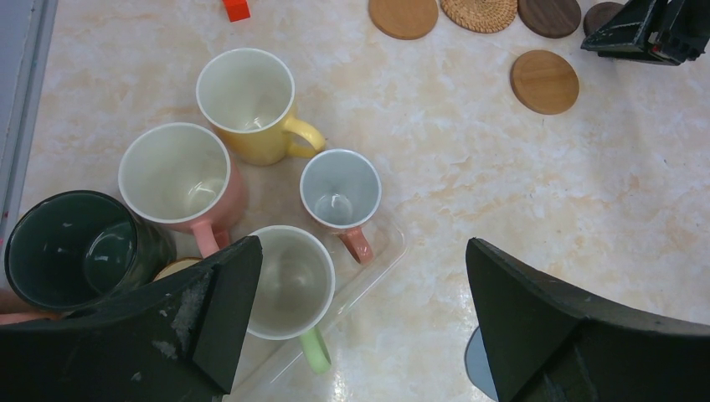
**Question:** Estimate depth: the yellow cup. (in inches) Round it.
**Answer:** About 13 in

**Question:** Which of the pink handle located at <353, 239> and the round tan wooden coaster located at <543, 75> is the camera farther from?
**Answer:** The round tan wooden coaster

**Question:** Can you tell whether the round tan wooden coaster located at <543, 75> is broader than 2.5 in? Reply YES or NO.
**Answer:** YES

